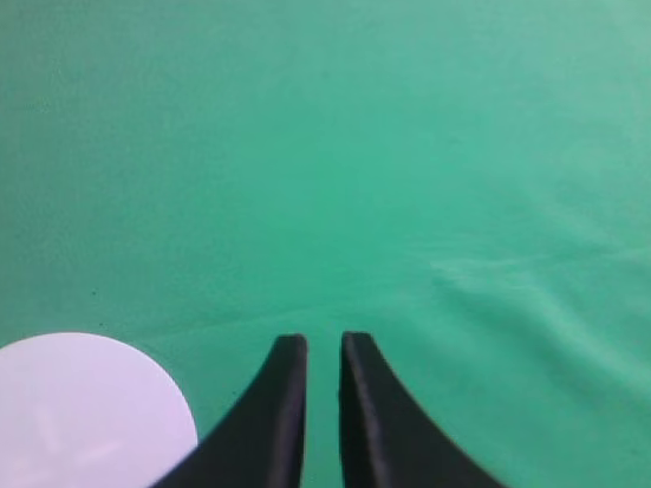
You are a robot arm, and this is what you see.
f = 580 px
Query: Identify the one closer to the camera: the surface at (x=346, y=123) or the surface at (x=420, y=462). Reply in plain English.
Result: Comparing the surface at (x=346, y=123) with the surface at (x=420, y=462), the nearer to the camera is the surface at (x=420, y=462).
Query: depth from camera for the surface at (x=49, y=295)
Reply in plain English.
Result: The distance between the lens and the surface at (x=49, y=295) is 27.4 centimetres.
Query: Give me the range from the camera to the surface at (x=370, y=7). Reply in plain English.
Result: The surface at (x=370, y=7) sits 28.0 centimetres from the camera.
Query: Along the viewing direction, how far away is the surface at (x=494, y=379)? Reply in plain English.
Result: The distance from the camera to the surface at (x=494, y=379) is 28.1 centimetres.
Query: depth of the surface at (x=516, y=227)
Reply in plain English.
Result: The estimated depth of the surface at (x=516, y=227) from the camera is 28.2 centimetres.
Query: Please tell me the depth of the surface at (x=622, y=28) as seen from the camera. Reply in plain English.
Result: Measured from the camera, the surface at (x=622, y=28) is 28.4 centimetres away.
